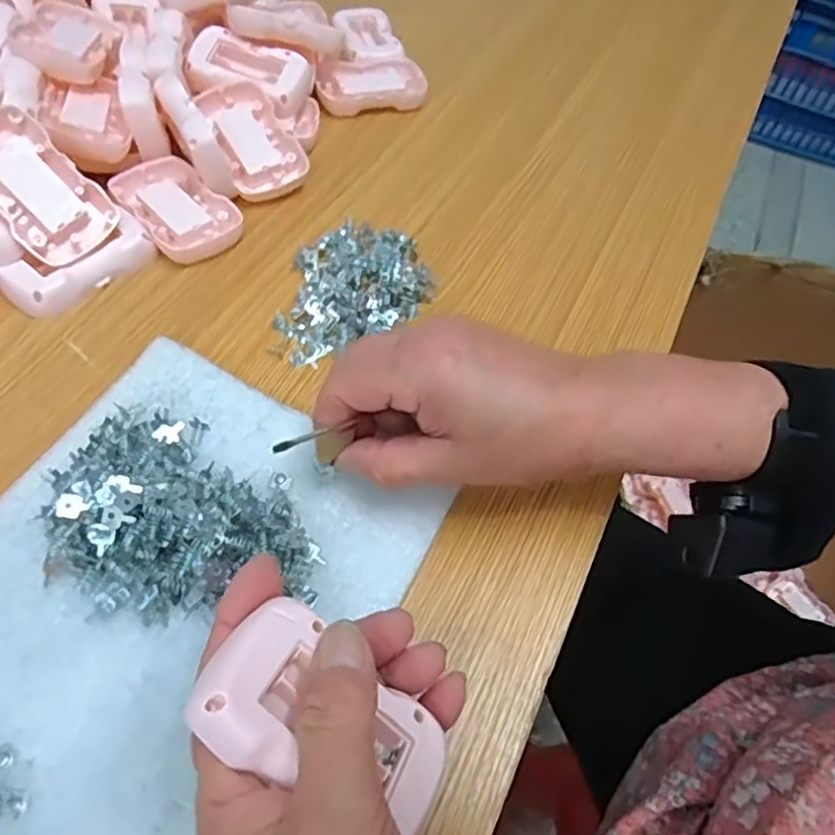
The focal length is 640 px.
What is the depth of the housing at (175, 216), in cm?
42.0
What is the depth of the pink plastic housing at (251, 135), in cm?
44.6
